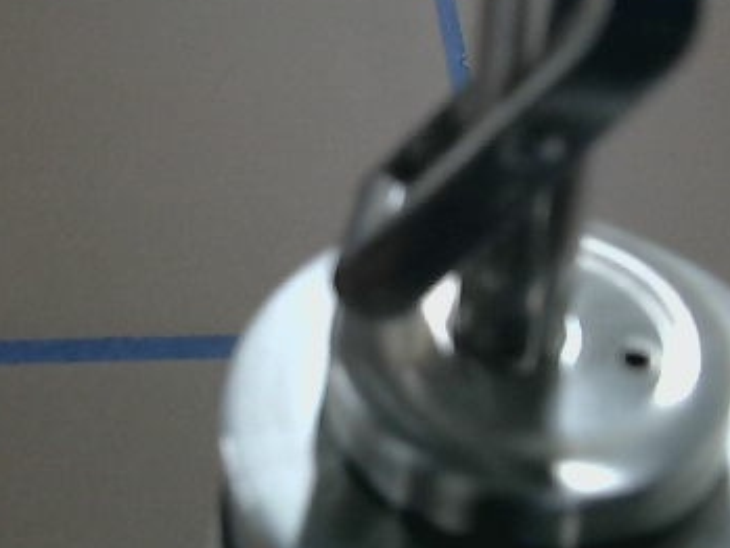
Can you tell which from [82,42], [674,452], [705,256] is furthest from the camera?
[82,42]

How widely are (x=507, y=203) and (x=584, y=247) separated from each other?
37 mm

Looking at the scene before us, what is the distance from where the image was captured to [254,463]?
13.8cm

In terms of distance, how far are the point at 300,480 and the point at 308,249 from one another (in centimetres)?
21.2

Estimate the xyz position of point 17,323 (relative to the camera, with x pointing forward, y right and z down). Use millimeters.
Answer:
(314, -112, 16)

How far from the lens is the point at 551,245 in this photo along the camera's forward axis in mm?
120

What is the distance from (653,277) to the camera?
146 mm

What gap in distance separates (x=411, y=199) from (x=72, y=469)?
189 mm

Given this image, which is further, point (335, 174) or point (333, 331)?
point (335, 174)

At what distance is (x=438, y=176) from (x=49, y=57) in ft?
1.179

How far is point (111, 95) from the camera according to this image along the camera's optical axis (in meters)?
0.412

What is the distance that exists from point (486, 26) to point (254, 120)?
0.975ft

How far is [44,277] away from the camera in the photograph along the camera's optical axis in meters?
0.329

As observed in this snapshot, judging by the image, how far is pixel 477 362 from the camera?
0.431 feet

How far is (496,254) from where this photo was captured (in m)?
0.121

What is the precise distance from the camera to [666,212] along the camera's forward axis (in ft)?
1.192

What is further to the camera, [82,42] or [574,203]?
[82,42]

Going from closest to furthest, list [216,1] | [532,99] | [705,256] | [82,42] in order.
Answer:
[532,99] < [705,256] < [82,42] < [216,1]

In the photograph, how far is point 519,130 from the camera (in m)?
0.107

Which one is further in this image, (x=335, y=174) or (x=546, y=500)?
(x=335, y=174)

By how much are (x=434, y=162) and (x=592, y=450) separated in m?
0.042

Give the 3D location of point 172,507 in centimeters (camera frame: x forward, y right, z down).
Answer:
(26.4, -5.3, 6.4)

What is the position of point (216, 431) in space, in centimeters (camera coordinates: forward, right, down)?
(28.3, -4.4, 4.6)
